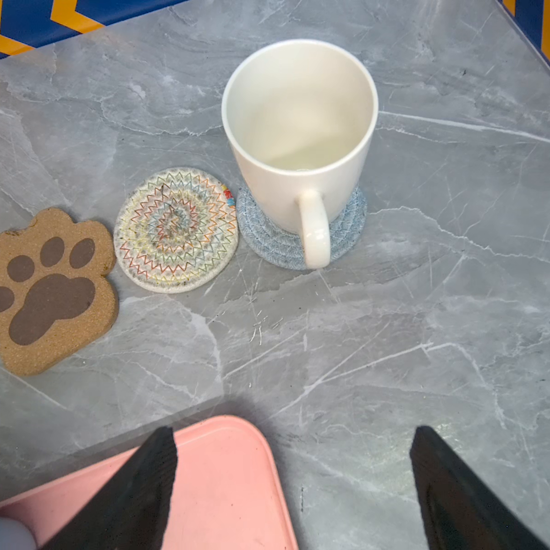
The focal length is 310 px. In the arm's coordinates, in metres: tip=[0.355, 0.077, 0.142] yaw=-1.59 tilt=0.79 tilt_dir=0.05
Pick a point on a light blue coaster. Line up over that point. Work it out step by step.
Light blue coaster: at (277, 245)
Going straight down, the gripper lands at: (307, 403)
Gap right in the picture: about -0.022 m
Gap up in the picture: about 0.112 m
Picture right, in the arm's axes = (cos(yaw), sin(yaw)) = (cos(-1.59), sin(-1.59)) = (-0.019, -1.000)
Picture up, in the arm's axes = (-sin(yaw), cos(yaw)) = (1.000, -0.019)
Move = gap right * picture right + gap up * picture up = -0.022 * (-0.019, -1.000) + 0.112 * (1.000, -0.019) = (0.112, 0.020) m
Goal = tip + move = (0.355, 0.077) + (0.112, 0.020) = (0.467, 0.097) m
Distance to move = sqrt(0.112^2 + 0.020^2) = 0.114 m
Lined up before the move (within 0.02 m)? 0.114 >= 0.02, so no
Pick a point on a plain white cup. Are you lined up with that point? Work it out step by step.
Plain white cup: at (301, 100)
Going straight down, the gripper lands at: (307, 403)
Gap right in the picture: about 0.001 m
Gap up in the picture: about 0.177 m
Picture right, in the arm's axes = (cos(yaw), sin(yaw)) = (cos(-1.59), sin(-1.59)) = (-0.019, -1.000)
Picture up, in the arm's axes = (-sin(yaw), cos(yaw)) = (1.000, -0.019)
Move = gap right * picture right + gap up * picture up = 0.001 * (-0.019, -1.000) + 0.177 * (1.000, -0.019) = (0.177, -0.004) m
Goal = tip + move = (0.355, 0.077) + (0.177, -0.004) = (0.532, 0.073) m
Distance to move = sqrt(0.177^2 + (-0.004)^2) = 0.177 m
Lined up (within 0.02 m)? 0.177 >= 0.02, so no
